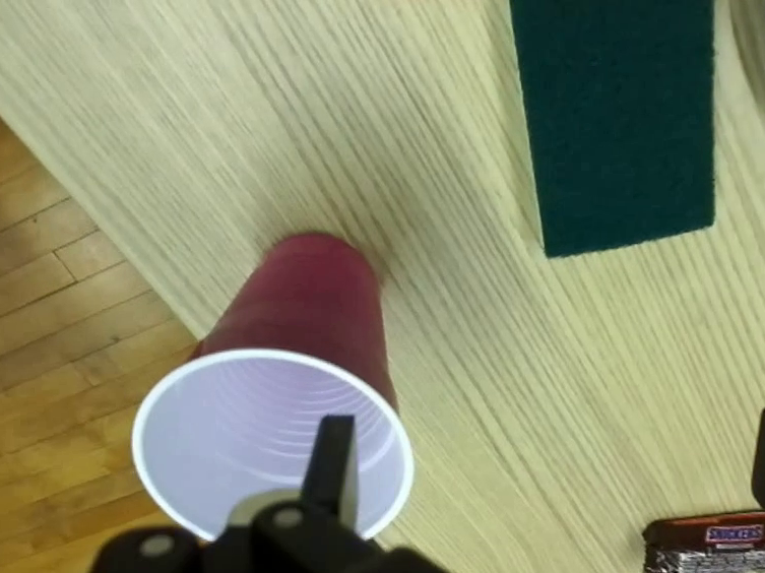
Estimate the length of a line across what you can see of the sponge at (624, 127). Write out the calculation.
Real size ≈ 6.9 cm
Opposite edges: (528, 128), (712, 127)
Size in pixels = √((712 − 528)² + (128 − 127)²) = 184 px
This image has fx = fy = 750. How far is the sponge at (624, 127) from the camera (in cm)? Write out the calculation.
Distance = focal length × real size ÷ size in pixels = 750 × 6.9 ÷ 184 = 28.1 cm
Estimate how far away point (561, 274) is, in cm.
33.7
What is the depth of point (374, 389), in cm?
23.0
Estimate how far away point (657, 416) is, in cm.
38.1
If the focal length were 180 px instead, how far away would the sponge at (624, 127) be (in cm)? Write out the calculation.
Distance = focal length × real size ÷ size in pixels = 180 × 6.9 ÷ 184 = 6.8 cm
